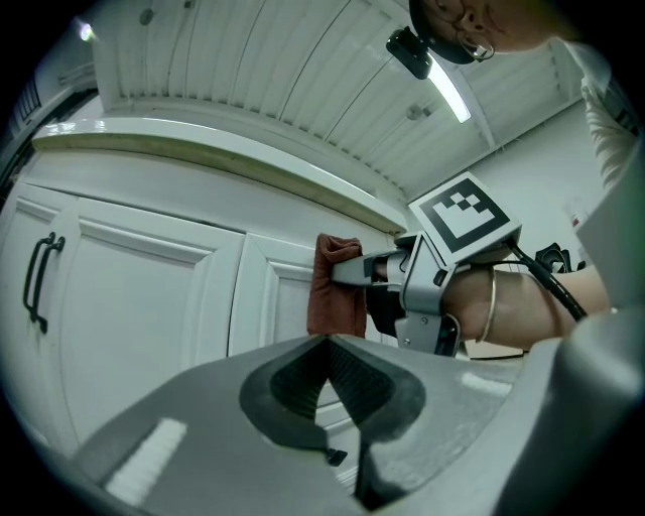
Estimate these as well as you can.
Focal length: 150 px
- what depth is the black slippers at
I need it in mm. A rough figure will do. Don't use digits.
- not in view
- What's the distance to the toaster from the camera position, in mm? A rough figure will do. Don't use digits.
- not found
- Looking at this photo, what's the depth of the cloth, in mm? A rough figure will do. Don't use digits.
- one hundred ninety millimetres
